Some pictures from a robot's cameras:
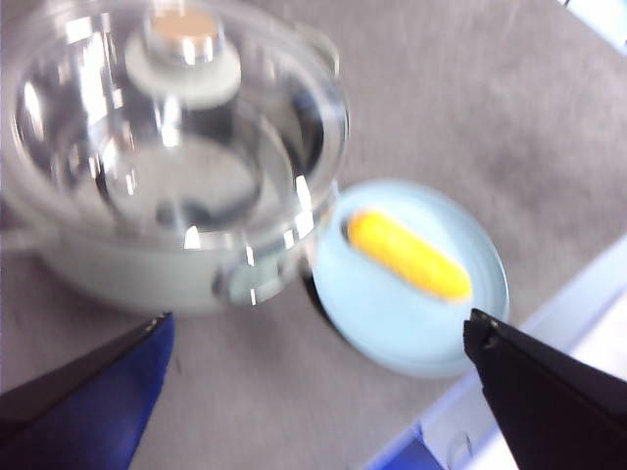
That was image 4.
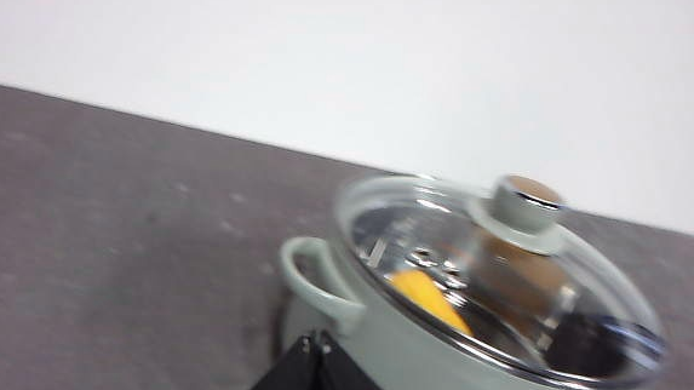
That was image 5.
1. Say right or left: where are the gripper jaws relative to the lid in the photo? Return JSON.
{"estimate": "left"}
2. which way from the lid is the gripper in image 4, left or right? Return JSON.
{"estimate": "right"}
